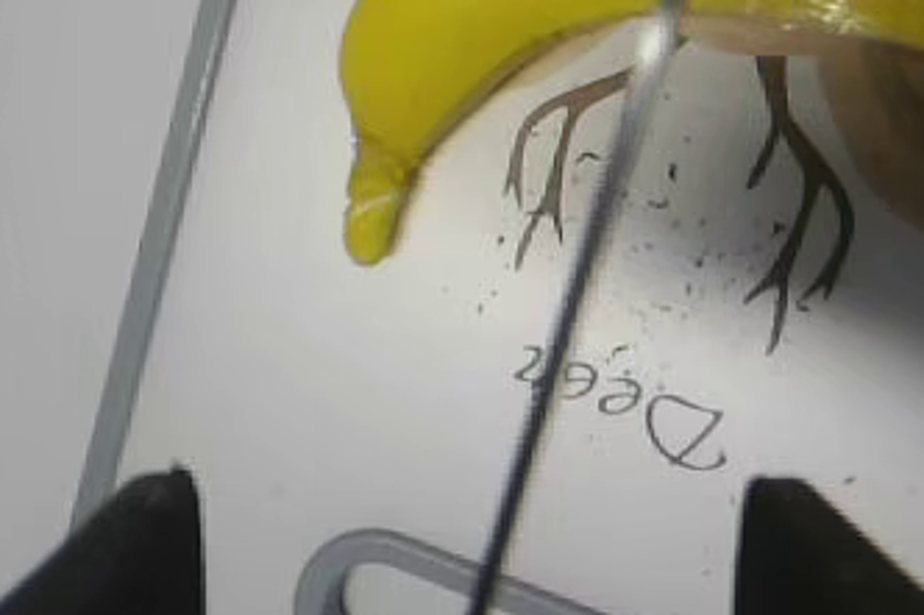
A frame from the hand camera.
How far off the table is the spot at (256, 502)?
0.0 centimeters.

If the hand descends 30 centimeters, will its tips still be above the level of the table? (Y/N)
N.

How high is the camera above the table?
27.7 centimeters.

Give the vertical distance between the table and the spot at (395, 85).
2.3 centimeters.

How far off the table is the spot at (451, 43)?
2.6 centimeters.

